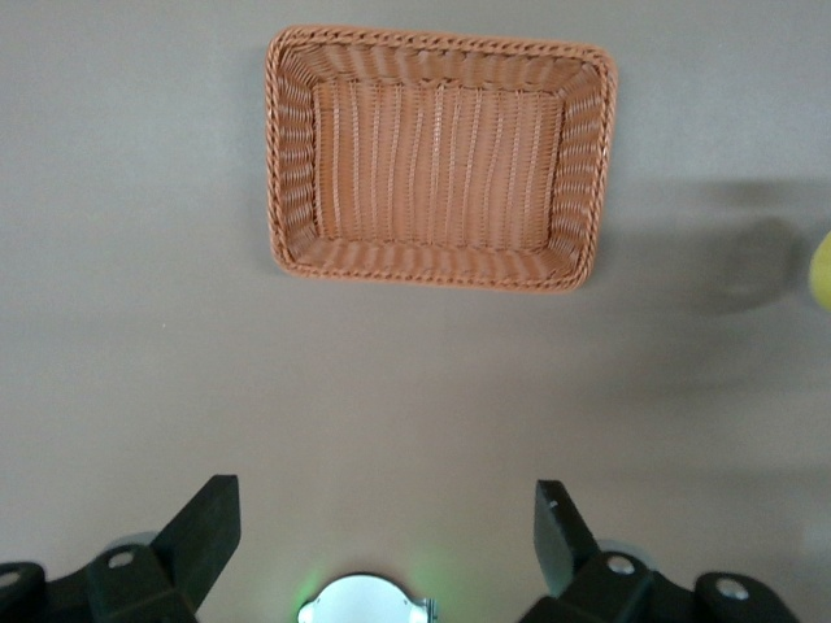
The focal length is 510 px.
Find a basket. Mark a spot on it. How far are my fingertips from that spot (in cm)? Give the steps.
Where the fingertips would meet: at (387, 507), depth ≈ 16.4 cm
Basket: at (436, 158), depth ≈ 56.4 cm
Ahead = object depth - fingertip depth = 56.4 - 16.4 = 40.0 cm
Right of the fingertips ≈ 3.0 cm
Down from the fingertips ≈ -24.0 cm
Straight-line distance = sqrt(ahead^2 + right^2 + down^2) = sqrt(40.0^2 + 3.0^2 + (-24.0)^2) = 46.7 cm
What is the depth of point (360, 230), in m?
0.586
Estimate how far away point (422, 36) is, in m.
0.480
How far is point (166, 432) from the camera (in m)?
0.659
